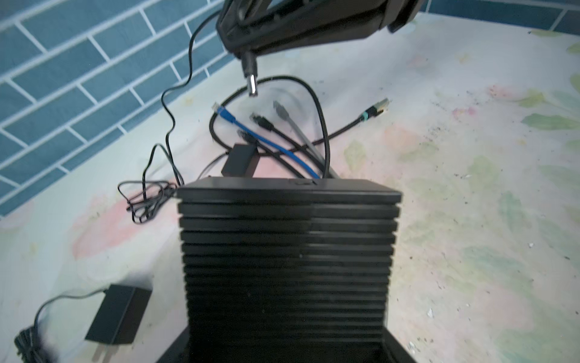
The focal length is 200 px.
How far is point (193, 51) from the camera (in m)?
0.43
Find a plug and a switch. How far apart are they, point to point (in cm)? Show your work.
Plug: pixel (250, 80), depth ≈ 11.2 cm
Switch: pixel (287, 251), depth ≈ 5.8 cm
Gap across the image ≈ 7.7 cm
Depth gap = 11.2 - 5.8 = 5.4 cm
Total distance = sqrt(gap across the image^2 + depth gap^2) = sqrt(7.7^2 + 5.4^2) = 9.4 cm
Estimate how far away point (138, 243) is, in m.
0.27
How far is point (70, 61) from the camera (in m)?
0.33
